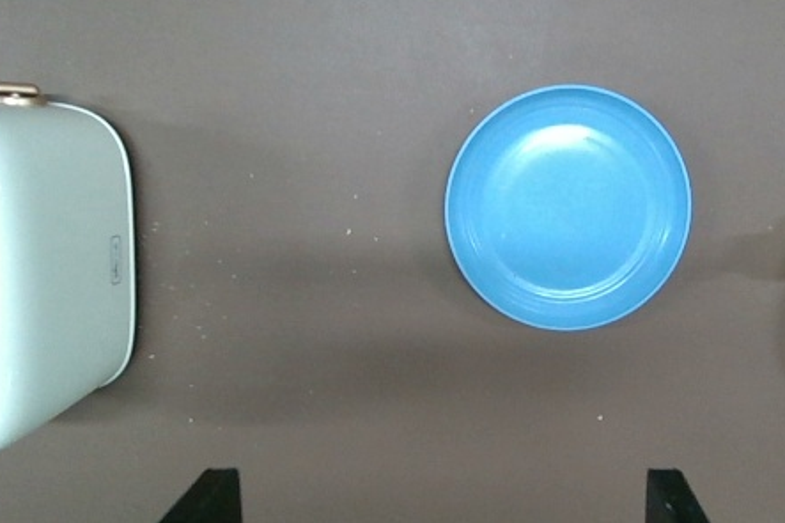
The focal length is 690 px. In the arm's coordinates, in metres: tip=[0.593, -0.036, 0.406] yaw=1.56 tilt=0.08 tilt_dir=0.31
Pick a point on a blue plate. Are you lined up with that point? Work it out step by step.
Blue plate: at (567, 197)
Where the gripper would land: (465, 219)
Offset right in the picture ≈ 0.086 m
Offset up in the picture ≈ 0.016 m
Picture right, in the arm's axes = (cos(yaw), sin(yaw)) = (cos(1.56), sin(1.56)) = (0.011, 1.000)
Picture up, in the arm's axes = (-sin(yaw), cos(yaw)) = (-1.000, 0.011)
Move = offset right × picture right + offset up × picture up = 0.086 × (0.011, 1.000) + 0.016 × (-1.000, 0.011) = (-0.015, 0.086) m
New position = tip + move = (0.593, -0.036) + (-0.015, 0.086) = (0.578, 0.050) m
Length of the move = √((-0.015)² + 0.086²) = 0.087 m
Lined up (within 0.02 m)? 0.087 ≥ 0.02, so no
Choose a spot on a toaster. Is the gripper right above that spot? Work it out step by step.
Toaster: at (25, 187)
Where the gripper would land: (465, 219)
Offset right in the picture ≈ -0.266 m
Offset up in the picture ≈ 0.046 m
Picture right, in the arm's axes = (cos(yaw), sin(yaw)) = (cos(1.56), sin(1.56)) = (0.011, 1.000)
Picture up, in the arm's axes = (-sin(yaw), cos(yaw)) = (-1.000, 0.011)
Move = offset right × picture right + offset up × picture up = -0.266 × (0.011, 1.000) + 0.046 × (-1.000, 0.011) = (-0.049, -0.265) m
New position = tip + move = (0.593, -0.036) + (-0.049, -0.265) = (0.544, -0.301) m
Length of the move = √((-0.049)² + (-0.265)²) = 0.269 m
Lined up (within 0.02 m)? 0.269 ≥ 0.02, so no
